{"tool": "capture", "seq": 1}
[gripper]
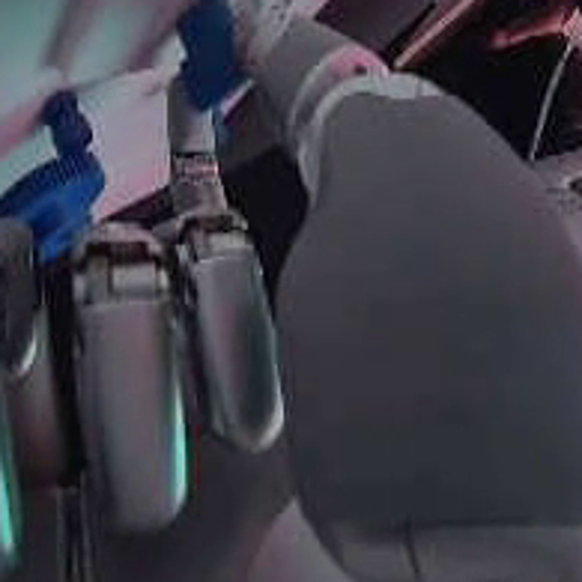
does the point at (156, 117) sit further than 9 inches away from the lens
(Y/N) N
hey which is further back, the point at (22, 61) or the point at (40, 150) The more distant is the point at (40, 150).
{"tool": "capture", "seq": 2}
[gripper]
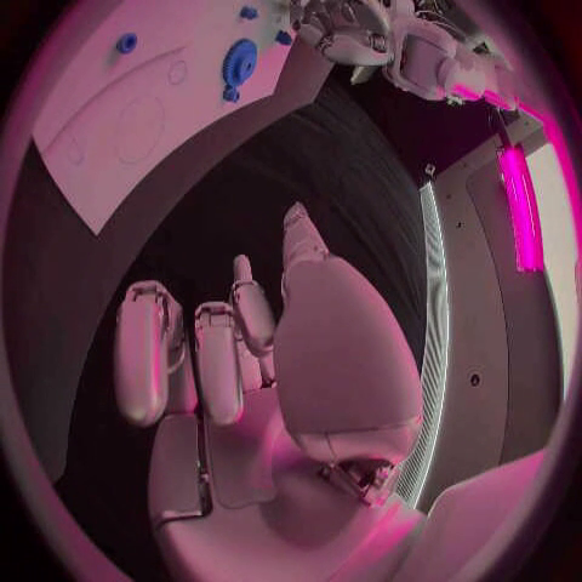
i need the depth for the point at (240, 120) The depth is 9.8 inches.
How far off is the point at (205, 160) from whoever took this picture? Looks like 9.7 inches.
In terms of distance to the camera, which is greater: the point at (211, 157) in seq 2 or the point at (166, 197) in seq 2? I think the point at (211, 157) in seq 2.
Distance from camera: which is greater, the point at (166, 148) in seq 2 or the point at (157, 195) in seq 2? The point at (157, 195) in seq 2 is further away.
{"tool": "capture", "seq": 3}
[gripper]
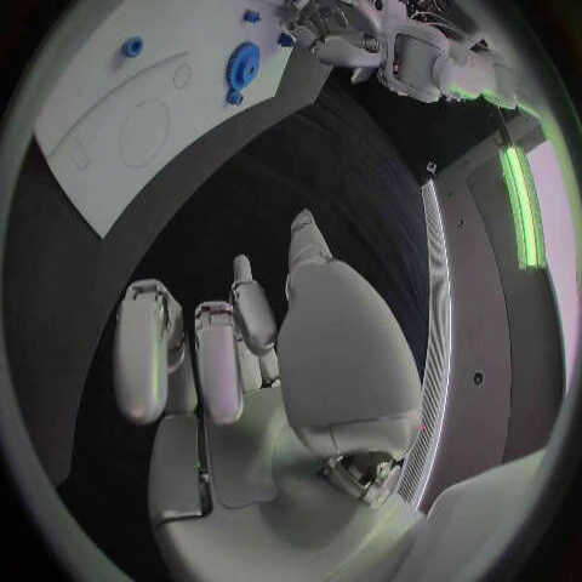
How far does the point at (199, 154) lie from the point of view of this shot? The point at (199, 154) sits about 8.2 inches away.
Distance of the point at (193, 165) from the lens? Roughly 8.4 inches from the viewpoint.
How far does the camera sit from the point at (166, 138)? 5.1 inches from the camera.
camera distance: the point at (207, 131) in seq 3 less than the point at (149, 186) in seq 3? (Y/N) N
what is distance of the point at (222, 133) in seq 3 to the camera 8.9 inches.
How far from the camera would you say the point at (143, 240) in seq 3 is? It's 7.7 inches away.
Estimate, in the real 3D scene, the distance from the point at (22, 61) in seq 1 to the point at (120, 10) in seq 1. Just about 1.2 inches.
